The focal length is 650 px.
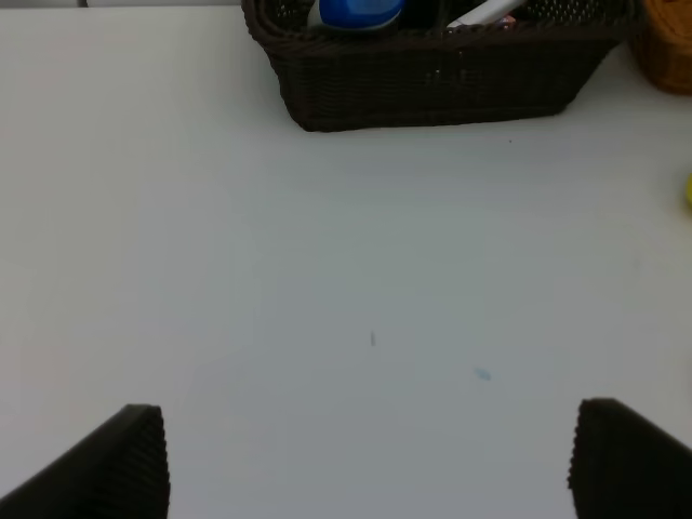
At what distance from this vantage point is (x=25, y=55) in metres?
0.569

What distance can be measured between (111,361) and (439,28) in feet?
1.033

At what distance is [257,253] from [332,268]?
0.178ft

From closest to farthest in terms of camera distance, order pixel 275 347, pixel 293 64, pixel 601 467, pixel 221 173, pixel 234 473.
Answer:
pixel 601 467 → pixel 234 473 → pixel 275 347 → pixel 293 64 → pixel 221 173

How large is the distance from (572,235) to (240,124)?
0.275 meters

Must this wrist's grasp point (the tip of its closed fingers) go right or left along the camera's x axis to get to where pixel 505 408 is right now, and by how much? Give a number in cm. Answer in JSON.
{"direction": "right", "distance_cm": 9.2}

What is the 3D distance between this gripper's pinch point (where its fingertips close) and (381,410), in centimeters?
28.6

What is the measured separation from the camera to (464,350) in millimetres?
430

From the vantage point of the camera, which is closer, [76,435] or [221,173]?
[76,435]

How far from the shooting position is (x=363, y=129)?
541mm

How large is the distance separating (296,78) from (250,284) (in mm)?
154

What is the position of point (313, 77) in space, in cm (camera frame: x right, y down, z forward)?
(-2.8, -13.4, 47.3)

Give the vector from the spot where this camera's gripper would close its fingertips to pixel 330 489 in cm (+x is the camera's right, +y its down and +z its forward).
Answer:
(-1.6, 9.8, 25.1)

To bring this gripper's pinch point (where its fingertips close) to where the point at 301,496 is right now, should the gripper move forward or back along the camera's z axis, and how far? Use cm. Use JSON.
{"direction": "forward", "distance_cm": 24.7}

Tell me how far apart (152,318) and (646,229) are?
1.191 feet

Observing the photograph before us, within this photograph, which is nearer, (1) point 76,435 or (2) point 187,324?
(1) point 76,435

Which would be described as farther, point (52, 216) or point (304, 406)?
point (52, 216)

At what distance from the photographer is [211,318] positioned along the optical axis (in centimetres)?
43.3

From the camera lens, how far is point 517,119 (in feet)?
1.830

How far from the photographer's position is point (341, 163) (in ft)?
1.702

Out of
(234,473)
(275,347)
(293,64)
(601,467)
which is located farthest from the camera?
(293,64)

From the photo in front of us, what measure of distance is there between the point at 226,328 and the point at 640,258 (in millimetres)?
301

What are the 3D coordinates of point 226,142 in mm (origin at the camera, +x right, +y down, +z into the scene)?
(-100, -97, 525)

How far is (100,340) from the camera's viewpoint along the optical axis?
1.377 ft

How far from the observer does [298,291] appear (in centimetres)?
44.9

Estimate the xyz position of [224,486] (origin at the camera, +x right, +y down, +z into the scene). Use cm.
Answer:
(-7.2, 12.5, 37.2)

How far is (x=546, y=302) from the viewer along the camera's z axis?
45.5cm
